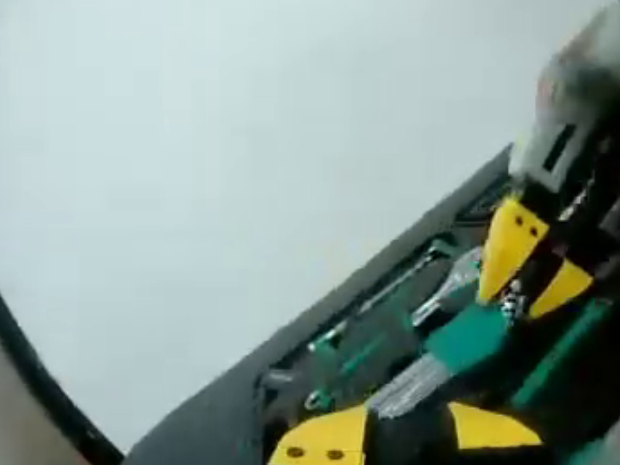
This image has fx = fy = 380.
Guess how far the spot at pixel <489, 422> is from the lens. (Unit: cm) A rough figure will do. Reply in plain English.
I'd say 8cm.

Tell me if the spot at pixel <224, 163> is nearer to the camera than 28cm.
No

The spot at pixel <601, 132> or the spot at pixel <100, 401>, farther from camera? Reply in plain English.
The spot at pixel <100, 401> sits farther back.

